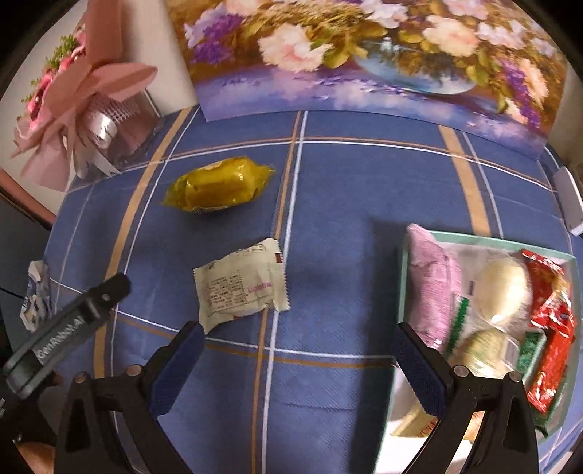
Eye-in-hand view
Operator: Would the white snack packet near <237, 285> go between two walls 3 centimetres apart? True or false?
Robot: false
